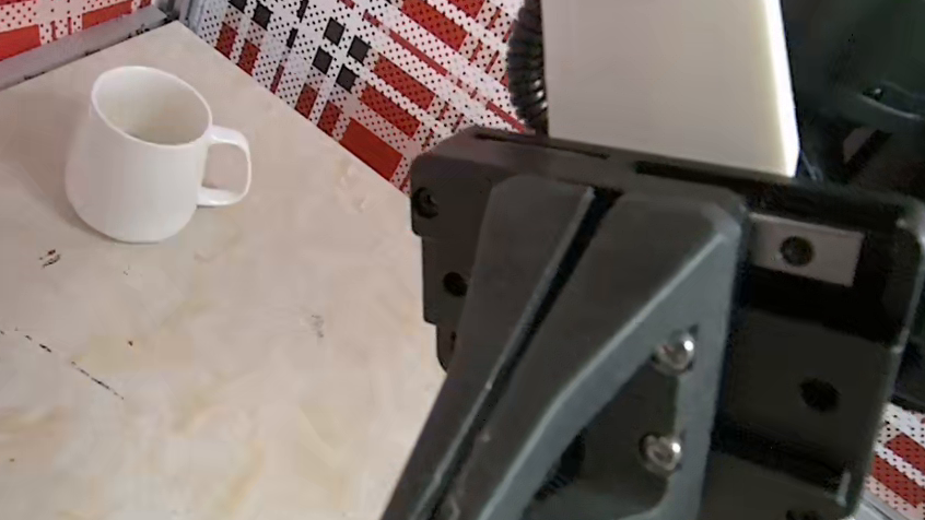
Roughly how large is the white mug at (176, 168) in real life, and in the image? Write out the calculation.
Physical size ~ 13.7 cm
Opposite edges: (75, 131), (246, 194)
Size in the image = sqrt((246 - 75)**2 + (194 - 131)**2) = 182 px
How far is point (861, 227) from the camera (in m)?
0.136
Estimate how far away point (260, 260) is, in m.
0.574
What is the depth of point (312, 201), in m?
0.647
